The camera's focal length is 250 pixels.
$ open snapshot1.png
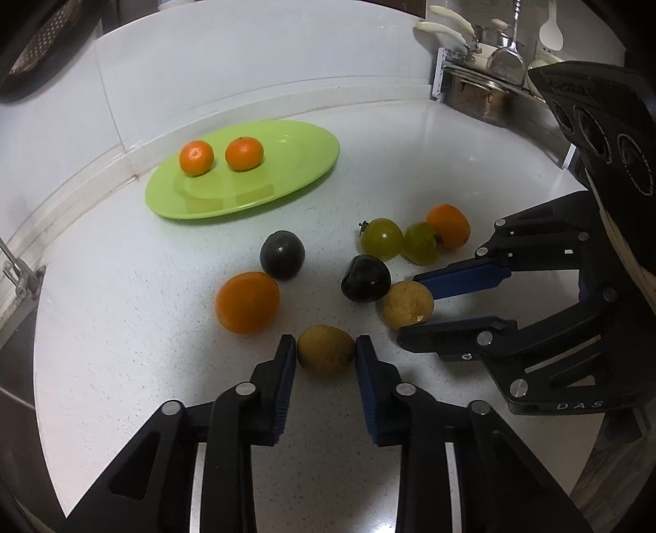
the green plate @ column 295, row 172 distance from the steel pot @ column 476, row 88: 532 millimeters.
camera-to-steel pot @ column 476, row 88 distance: 378 millimeters.
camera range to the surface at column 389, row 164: 252 millimeters.
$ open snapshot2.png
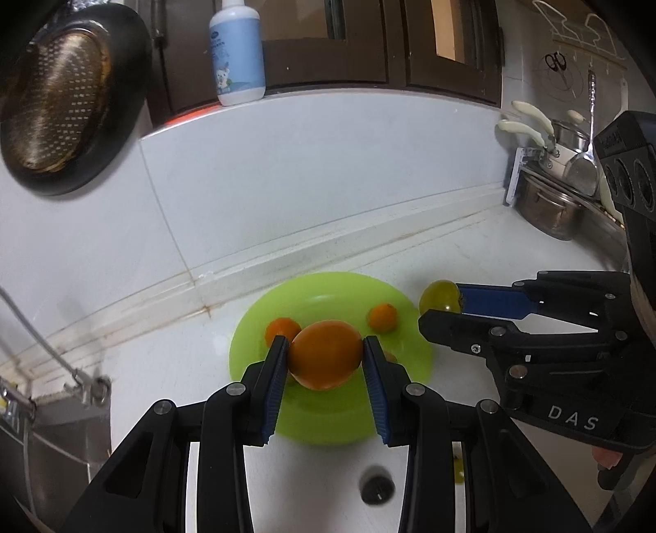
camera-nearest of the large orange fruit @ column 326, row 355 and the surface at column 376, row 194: The large orange fruit @ column 326, row 355.
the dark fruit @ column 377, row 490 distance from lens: 138 millimeters.
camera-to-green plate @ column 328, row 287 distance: 322 millimeters.
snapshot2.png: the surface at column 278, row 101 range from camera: 225 millimeters.
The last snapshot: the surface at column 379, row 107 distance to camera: 275 millimeters.
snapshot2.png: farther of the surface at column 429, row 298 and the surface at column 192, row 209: The surface at column 192, row 209.
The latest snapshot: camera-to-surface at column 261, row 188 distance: 284 millimeters.
